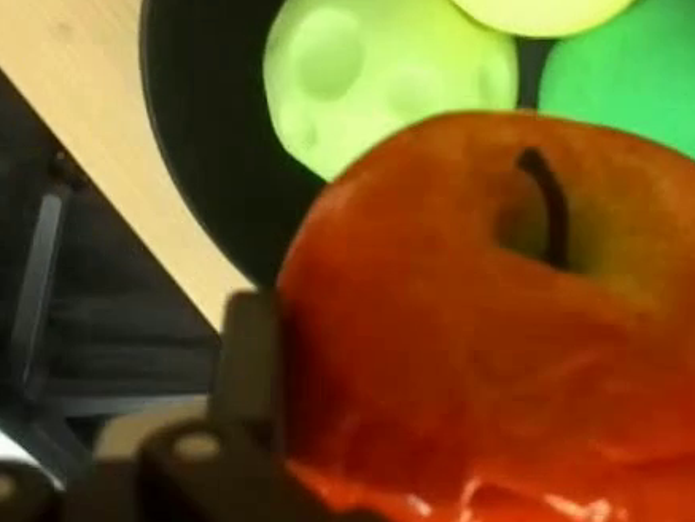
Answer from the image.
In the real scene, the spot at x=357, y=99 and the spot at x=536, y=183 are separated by 6 inches, point to point.
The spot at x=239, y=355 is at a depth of 5 inches.
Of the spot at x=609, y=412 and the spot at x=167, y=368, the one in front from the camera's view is the spot at x=609, y=412.
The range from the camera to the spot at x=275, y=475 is 4 inches.
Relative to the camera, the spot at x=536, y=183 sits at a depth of 6 inches.
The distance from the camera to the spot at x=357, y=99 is 12 inches.
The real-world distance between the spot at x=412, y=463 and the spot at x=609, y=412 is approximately 1 inch.
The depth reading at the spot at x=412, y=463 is 5 inches.
